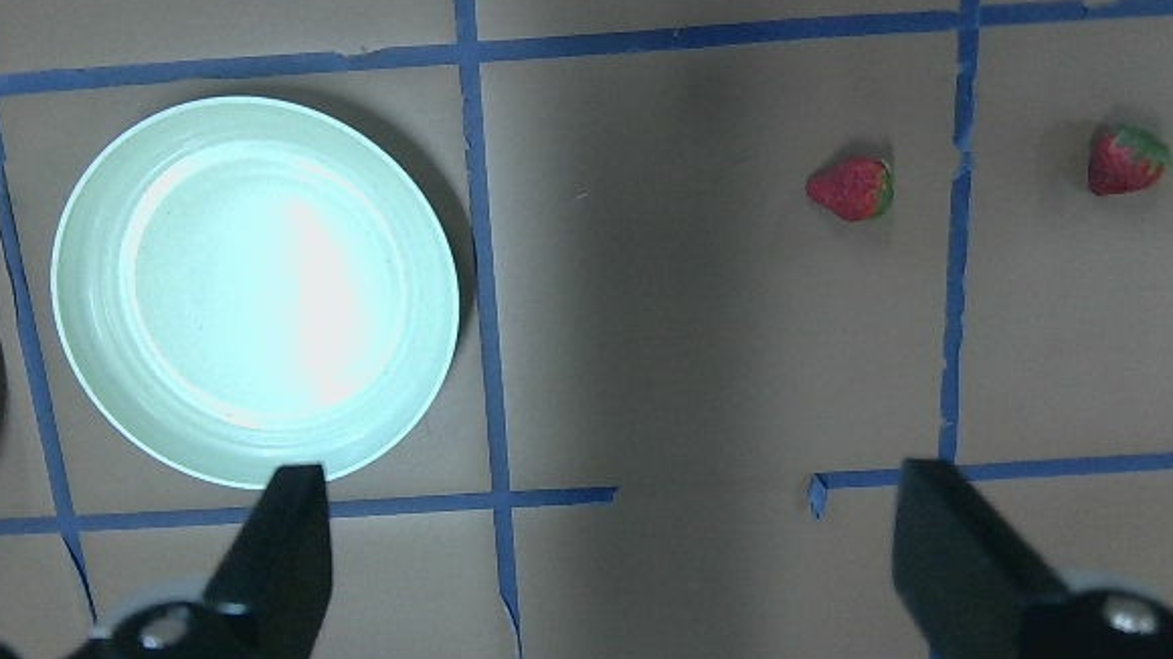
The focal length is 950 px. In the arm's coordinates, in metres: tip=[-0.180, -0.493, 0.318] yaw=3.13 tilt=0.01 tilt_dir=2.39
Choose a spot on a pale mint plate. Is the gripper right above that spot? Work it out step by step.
Pale mint plate: pixel (253, 284)
Going straight down, the gripper lands at: (573, 199)
Offset right in the picture ≈ -0.160 m
Offset up in the picture ≈ -0.040 m
Picture right, in the arm's axes = (cos(yaw), sin(yaw)) = (cos(3.13), sin(3.13)) = (-1.000, 0.012)
Picture up, in the arm's axes = (-sin(yaw), cos(yaw)) = (-0.012, -1.000)
Move = offset right × picture right + offset up × picture up = -0.160 × (-1.000, 0.012) + (-0.040) × (-0.012, -1.000) = (0.160, 0.038) m
New position = tip + move = (-0.180, -0.493) + (0.160, 0.038) = (-0.020, -0.455) m
Length of the move = √(0.160² + 0.038²) = 0.164 m
Lined up (within 0.02 m)? 0.164 ≥ 0.02, so no
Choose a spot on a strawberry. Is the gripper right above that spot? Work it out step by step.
Strawberry: pixel (856, 186)
Going straight down, the gripper lands at: (573, 199)
Offset right in the picture ≈ 0.131 m
Offset up in the picture ≈ 0.008 m
Picture right, in the arm's axes = (cos(yaw), sin(yaw)) = (cos(3.13), sin(3.13)) = (-1.000, 0.012)
Picture up, in the arm's axes = (-sin(yaw), cos(yaw)) = (-0.012, -1.000)
Move = offset right × picture right + offset up × picture up = 0.131 × (-1.000, 0.012) + 0.008 × (-0.012, -1.000) = (-0.131, -0.006) m
New position = tip + move = (-0.180, -0.493) + (-0.131, -0.006) = (-0.311, -0.499) m
Length of the move = √((-0.131)² + (-0.006)²) = 0.131 m
Lined up (within 0.02 m)? 0.131 ≥ 0.02, so no
